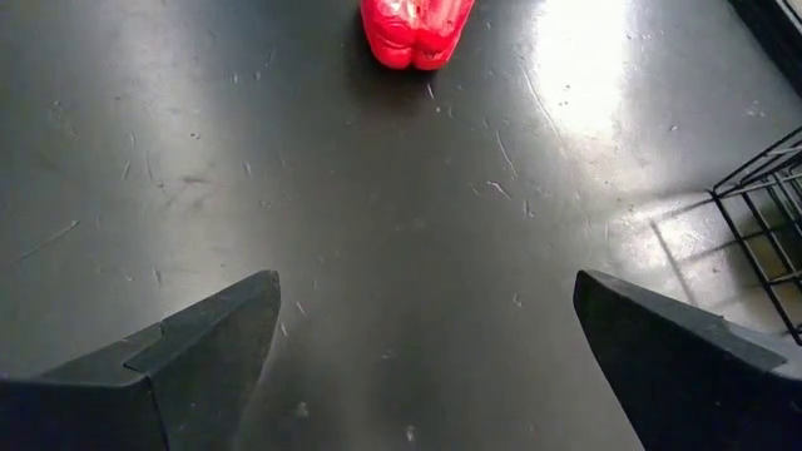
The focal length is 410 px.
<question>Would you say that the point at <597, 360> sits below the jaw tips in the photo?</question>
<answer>yes</answer>
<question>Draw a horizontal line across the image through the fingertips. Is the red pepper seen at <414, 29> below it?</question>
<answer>no</answer>
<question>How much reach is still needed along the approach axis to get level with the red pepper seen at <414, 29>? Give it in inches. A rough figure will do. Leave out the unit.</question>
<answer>5</answer>
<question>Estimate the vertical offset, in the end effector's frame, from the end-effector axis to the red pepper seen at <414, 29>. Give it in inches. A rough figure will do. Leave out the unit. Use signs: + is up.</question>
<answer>3</answer>
